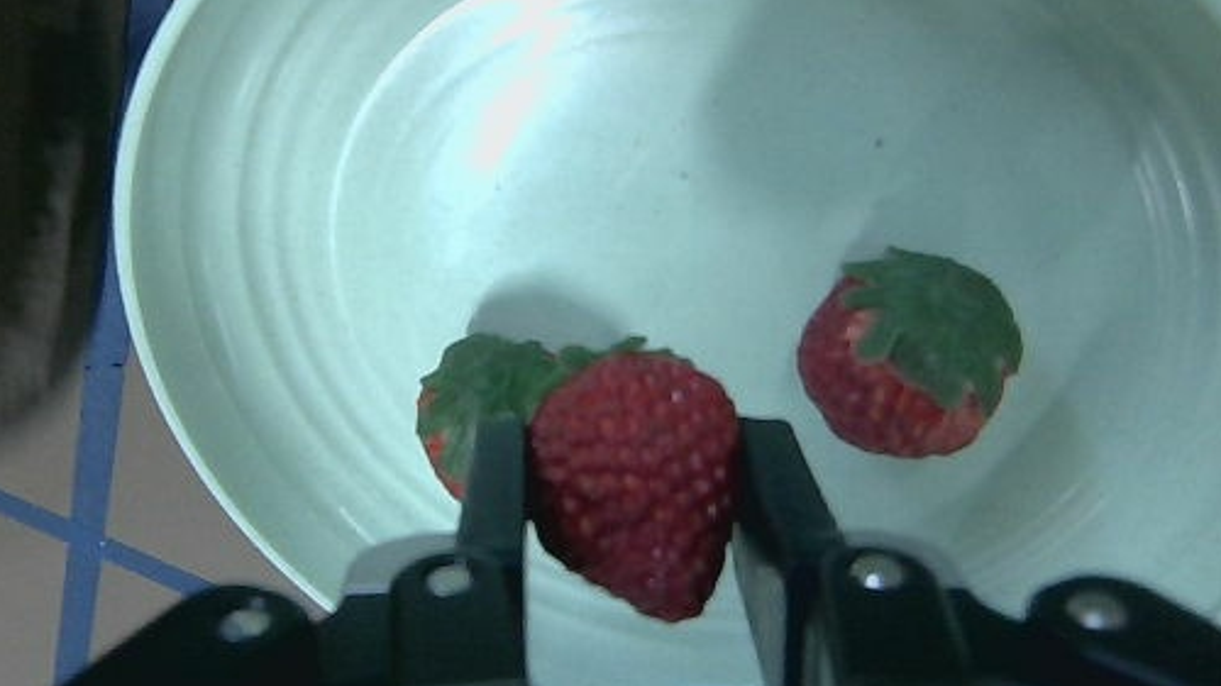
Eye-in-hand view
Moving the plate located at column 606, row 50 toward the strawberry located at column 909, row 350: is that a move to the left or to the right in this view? Right
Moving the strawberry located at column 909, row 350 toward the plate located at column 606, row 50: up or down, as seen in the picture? Up
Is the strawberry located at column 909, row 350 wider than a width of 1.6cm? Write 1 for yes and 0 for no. 1
